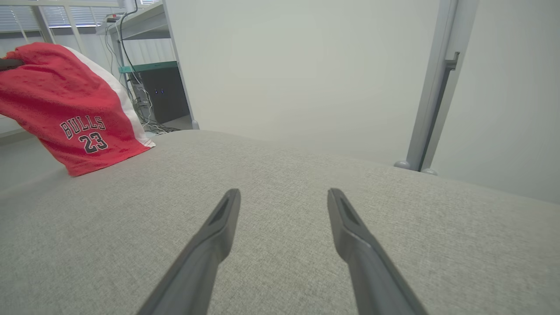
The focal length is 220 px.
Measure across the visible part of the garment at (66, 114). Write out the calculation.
Actual size ≈ 15.9 cm
Edge pixels: (41, 143), (105, 70)
Apparent size = √((105 − 41)² + (143 − 70)²) = 97 px
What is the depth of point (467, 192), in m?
0.239
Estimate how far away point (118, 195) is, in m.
0.268
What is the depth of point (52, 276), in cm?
17.1
